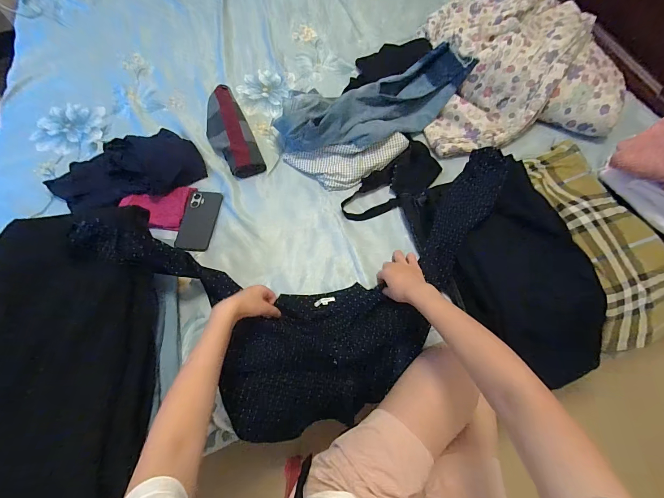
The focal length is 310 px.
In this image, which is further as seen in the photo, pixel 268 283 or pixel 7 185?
pixel 7 185

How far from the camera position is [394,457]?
46.5 centimetres

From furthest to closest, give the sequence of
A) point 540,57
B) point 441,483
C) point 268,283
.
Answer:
point 540,57 > point 268,283 > point 441,483

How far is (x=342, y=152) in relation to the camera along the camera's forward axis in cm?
79.0

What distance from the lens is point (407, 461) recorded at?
18.58 inches

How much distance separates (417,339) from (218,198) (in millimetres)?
575

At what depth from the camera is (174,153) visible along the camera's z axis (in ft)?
2.643

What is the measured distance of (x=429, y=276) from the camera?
1.997 feet

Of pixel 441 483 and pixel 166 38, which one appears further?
pixel 166 38

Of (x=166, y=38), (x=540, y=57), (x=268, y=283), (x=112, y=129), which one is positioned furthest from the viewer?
(x=166, y=38)

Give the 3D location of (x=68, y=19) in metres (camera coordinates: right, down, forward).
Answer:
(-0.941, -0.821, 1.109)

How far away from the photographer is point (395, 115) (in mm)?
852

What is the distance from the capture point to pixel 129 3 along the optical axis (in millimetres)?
1163

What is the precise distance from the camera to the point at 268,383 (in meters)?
0.590

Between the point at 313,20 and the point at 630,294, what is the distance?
1.205 metres

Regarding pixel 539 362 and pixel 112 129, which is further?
pixel 112 129

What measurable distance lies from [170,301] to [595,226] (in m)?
0.878

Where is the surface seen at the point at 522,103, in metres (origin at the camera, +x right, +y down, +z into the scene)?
(0.483, -0.370, 0.788)

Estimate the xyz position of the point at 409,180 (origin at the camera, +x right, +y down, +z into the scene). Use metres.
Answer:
(0.192, -0.169, 0.769)

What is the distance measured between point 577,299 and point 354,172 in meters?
0.543

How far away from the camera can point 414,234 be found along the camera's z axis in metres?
0.699

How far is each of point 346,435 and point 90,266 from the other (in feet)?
1.706

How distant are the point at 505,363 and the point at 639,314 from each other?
1.597ft
